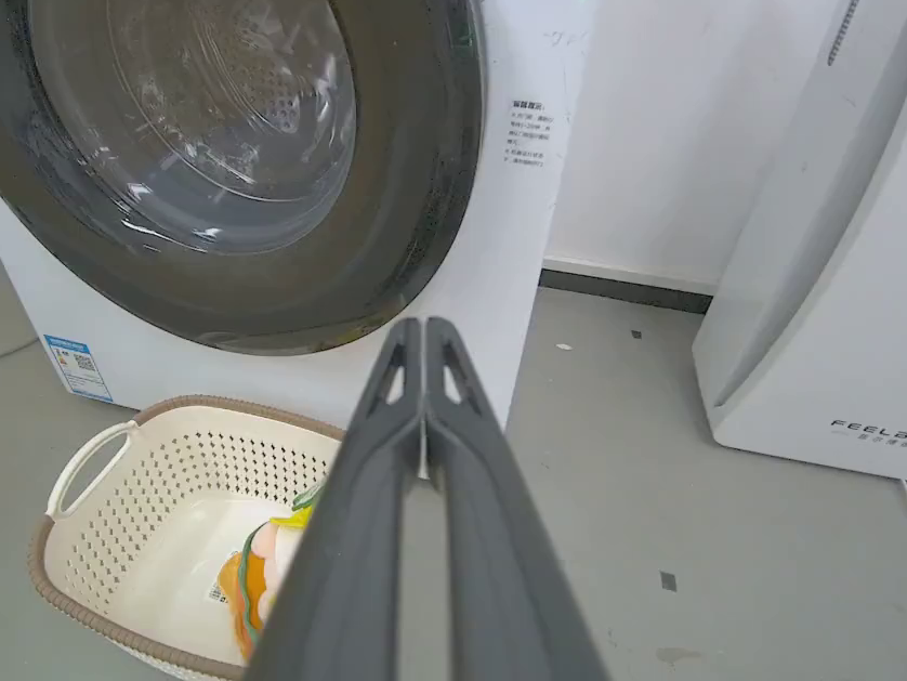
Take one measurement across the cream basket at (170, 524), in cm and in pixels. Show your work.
Physical size ≈ 24.6 cm
Endpoints: (119, 645), (224, 400)
Apparent size = sqrt((224 - 119)^2 + (645 - 400)^2) = 267 px
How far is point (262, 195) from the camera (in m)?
0.521
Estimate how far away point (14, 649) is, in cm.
51.3
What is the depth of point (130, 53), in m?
0.467
